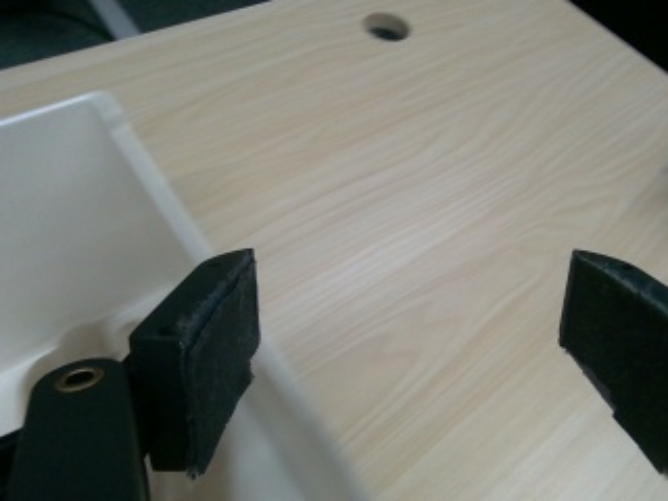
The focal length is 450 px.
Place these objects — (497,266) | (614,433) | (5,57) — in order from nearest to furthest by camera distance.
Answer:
(614,433) < (497,266) < (5,57)

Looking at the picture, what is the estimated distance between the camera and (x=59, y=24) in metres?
1.499

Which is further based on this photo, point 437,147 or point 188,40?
point 188,40

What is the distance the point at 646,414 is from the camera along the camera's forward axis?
7.1 centimetres

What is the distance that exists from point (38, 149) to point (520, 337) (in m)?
0.290

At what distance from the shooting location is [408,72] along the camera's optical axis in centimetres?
42.9

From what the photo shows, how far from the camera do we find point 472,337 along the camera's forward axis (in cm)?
29.7

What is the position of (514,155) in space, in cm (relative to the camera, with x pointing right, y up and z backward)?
(16.0, 8.4, -38.9)

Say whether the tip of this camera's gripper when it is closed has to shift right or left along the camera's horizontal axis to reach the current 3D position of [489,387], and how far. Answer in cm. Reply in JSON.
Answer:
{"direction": "right", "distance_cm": 8.0}

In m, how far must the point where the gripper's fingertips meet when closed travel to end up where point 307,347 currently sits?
0.184

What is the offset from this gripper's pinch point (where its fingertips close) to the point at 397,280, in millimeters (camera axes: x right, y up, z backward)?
(26, -14, -202)

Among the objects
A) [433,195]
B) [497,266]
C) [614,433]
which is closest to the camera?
[614,433]

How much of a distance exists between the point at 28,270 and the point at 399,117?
0.959 feet

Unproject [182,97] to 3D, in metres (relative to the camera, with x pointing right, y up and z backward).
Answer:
(-0.124, 0.127, -0.384)

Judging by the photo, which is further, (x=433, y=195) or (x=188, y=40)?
(x=188, y=40)

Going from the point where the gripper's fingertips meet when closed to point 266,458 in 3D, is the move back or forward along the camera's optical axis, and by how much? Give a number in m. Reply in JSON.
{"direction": "forward", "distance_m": 0.139}

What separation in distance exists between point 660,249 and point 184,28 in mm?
462

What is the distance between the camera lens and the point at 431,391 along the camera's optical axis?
27.7 centimetres

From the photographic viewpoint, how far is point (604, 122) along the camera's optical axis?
426mm

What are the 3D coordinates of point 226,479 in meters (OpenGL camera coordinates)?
(-0.057, -0.122, -0.245)

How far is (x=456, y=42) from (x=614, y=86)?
0.578 feet

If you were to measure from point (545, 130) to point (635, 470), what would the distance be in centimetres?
29.0

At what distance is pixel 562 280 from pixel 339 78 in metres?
0.261

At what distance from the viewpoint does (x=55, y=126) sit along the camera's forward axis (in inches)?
7.87

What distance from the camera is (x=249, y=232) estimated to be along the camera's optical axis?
0.324 meters

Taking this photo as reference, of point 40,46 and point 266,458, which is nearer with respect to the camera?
point 266,458

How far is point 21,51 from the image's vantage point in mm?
1423
